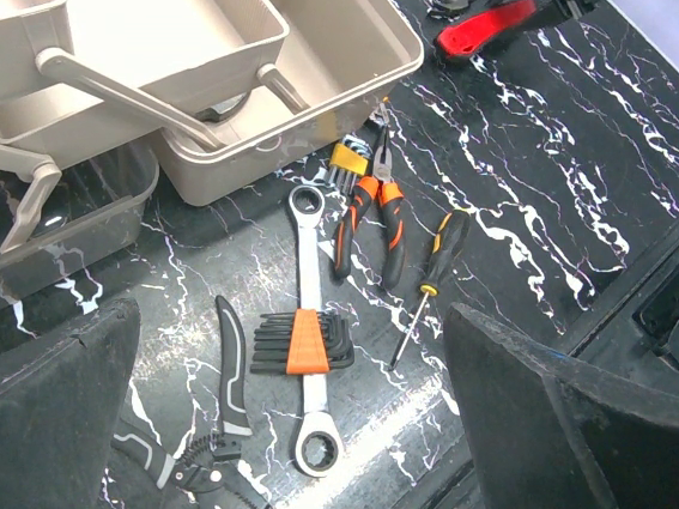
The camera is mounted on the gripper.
[request] At what distance from the camera does point column 382, row 426 appear?
[reply] about 0.404 metres
[request] From this vantage point, how far off is point column 390, row 50?
[reply] about 0.421 metres
[request] Could you estimate how far point column 92, row 85 is from the camera?
[reply] about 0.223 metres
[request] Is it the case that point column 61, row 26 is closer to the camera than point column 444, row 247? (Y/N)
[reply] Y
[request] Give me the depth of point column 266, row 317.
[reply] about 0.405 metres
[request] Find the depth of point column 301, row 356.
[reply] about 0.386 metres
[request] I'd like to know the distance between point column 61, row 26 and point column 266, row 317.
[reply] about 0.259 metres
